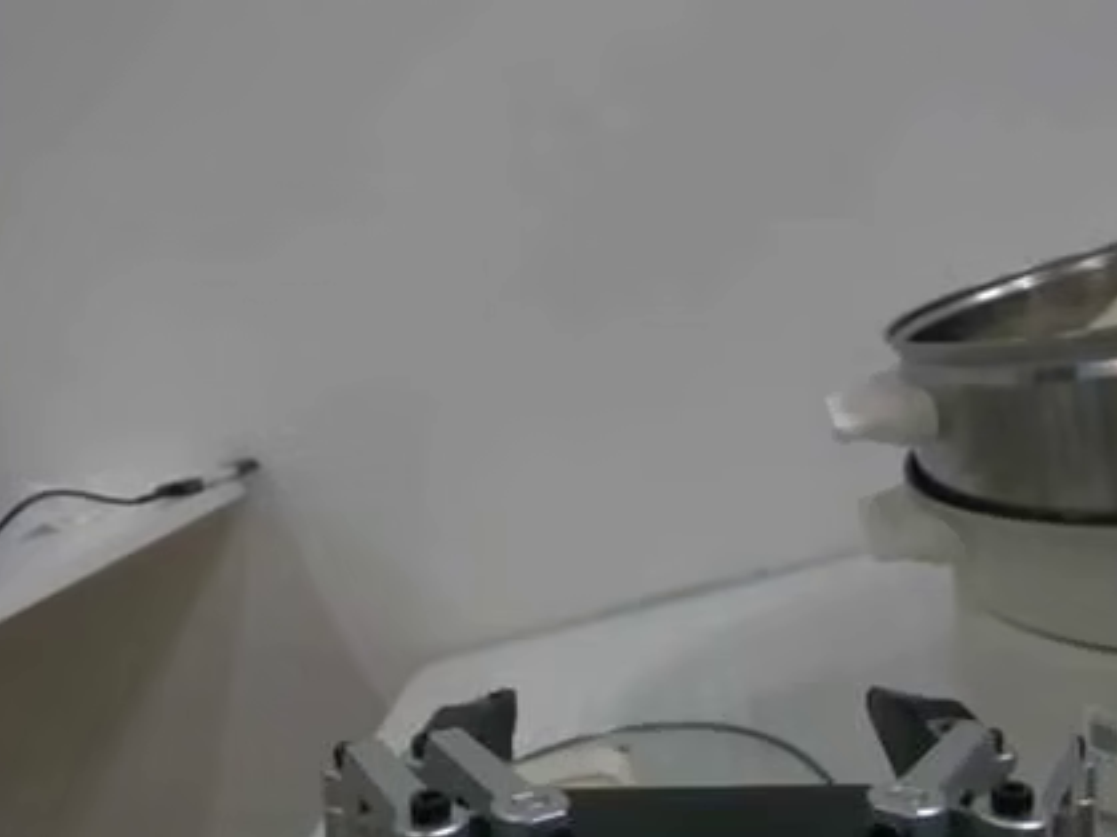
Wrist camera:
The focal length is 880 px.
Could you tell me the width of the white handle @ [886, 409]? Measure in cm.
5.3cm
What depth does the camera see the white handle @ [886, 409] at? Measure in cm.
39.5cm
